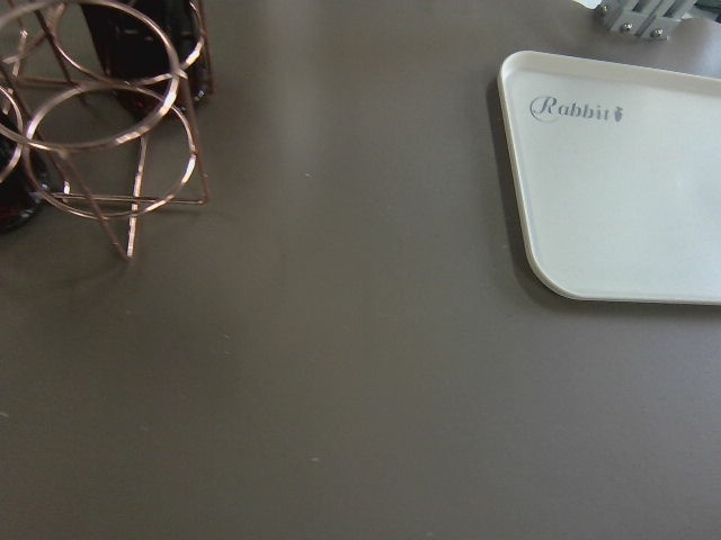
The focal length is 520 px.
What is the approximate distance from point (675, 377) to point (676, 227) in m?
0.12

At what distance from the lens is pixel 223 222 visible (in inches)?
13.59

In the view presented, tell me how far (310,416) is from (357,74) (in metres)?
0.27

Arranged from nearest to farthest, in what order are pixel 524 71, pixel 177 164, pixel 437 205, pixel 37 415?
pixel 37 415 → pixel 177 164 → pixel 437 205 → pixel 524 71

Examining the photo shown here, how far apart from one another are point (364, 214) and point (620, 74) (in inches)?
11.18

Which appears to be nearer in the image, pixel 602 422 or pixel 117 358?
pixel 117 358

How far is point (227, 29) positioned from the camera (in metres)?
0.41

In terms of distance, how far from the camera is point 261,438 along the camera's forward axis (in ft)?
0.98

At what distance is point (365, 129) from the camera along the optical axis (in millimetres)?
396

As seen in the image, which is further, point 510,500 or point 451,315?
point 451,315

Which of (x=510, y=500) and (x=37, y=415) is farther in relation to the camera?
(x=510, y=500)

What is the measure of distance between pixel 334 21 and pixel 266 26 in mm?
56

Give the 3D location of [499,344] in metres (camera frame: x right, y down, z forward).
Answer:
(0.092, 0.048, 0.347)

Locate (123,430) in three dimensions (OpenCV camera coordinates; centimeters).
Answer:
(-13.0, 8.6, 28.7)

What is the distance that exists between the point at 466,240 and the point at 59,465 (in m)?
0.28

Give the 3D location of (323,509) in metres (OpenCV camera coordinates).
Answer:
(-0.021, 0.131, 0.290)

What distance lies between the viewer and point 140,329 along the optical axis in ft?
1.01

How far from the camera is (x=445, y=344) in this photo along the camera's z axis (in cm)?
34.0

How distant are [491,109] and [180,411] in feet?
1.07

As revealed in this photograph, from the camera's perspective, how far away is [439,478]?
0.31m

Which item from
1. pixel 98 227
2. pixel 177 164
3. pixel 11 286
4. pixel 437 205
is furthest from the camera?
pixel 437 205

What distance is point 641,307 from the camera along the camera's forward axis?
14.92 inches

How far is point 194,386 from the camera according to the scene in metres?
0.30
